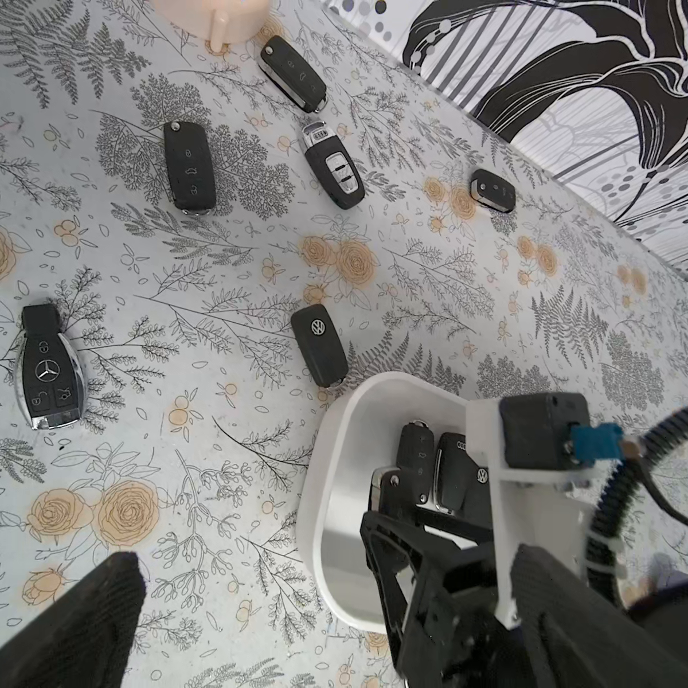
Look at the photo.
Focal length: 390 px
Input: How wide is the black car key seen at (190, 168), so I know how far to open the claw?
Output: About 3.4 cm.
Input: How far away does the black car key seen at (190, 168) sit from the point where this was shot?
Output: About 29.7 cm.
